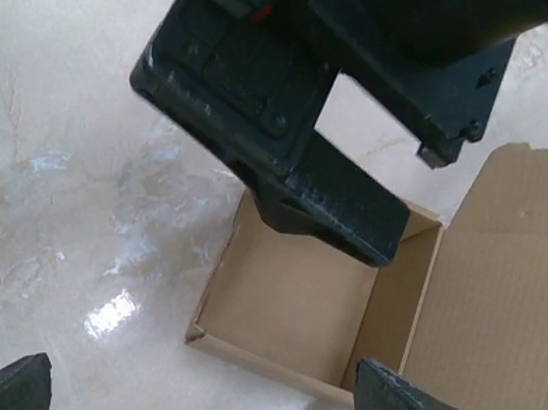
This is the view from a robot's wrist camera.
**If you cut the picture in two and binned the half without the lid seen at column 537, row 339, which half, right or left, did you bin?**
left

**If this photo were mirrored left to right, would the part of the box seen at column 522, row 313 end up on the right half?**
no

